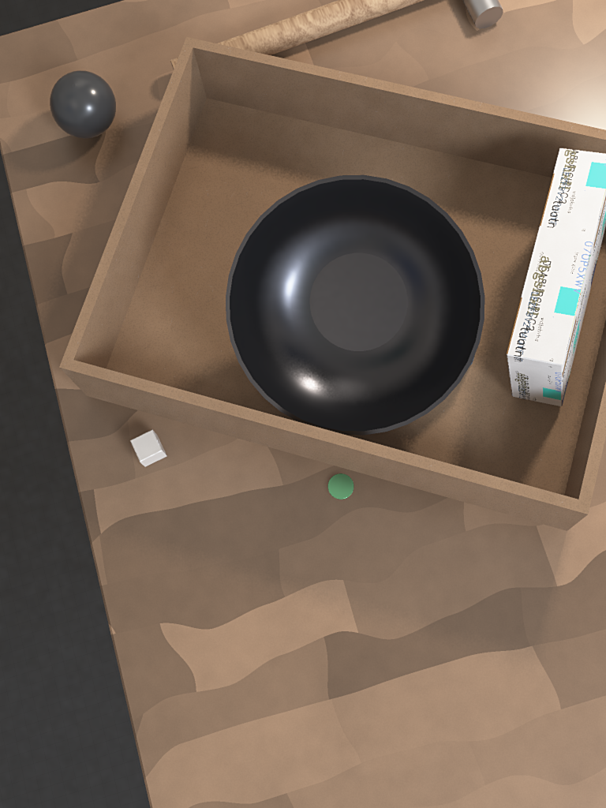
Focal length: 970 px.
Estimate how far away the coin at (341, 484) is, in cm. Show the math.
Actual span: about 2.0 cm
Endpoints: (331, 495), (349, 477)
Span in the image = sqrt((349 - 331)^2 + (495 - 477)^2) = 25 px
Depth = focal length * actual span / span in the image = 970 * 2.0 / 25 = 77.6 cm
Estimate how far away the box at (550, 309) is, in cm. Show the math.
Actual span: about 19.2 cm
Endpoints: (529, 399), (589, 151)
Span in the image = sqrt((589 - 529)^2 + (399 - 151)^2) = 255 px
Depth = focal length * actual span / span in the image = 970 * 19.2 / 255 = 73.0 cm
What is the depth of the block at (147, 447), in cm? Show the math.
Actual span: about 2.3 cm
Endpoints: (142, 435), (154, 461)
Span in the image = sqrt((154 - 142)^2 + (461 - 435)^2) = 29 px
Depth = focal length * actual span / span in the image = 970 * 2.3 / 29 = 76.9 cm
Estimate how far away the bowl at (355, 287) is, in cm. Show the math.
Actual span: about 18.7 cm
Endpoints: (355, 175), (355, 434)
Span in the image = 434 - 175 = 259 px
Depth = focal length * actual span / span in the image = 970 * 18.7 / 259 = 70.0 cm
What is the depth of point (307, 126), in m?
0.859
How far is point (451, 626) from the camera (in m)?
0.735
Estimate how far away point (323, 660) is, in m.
0.734
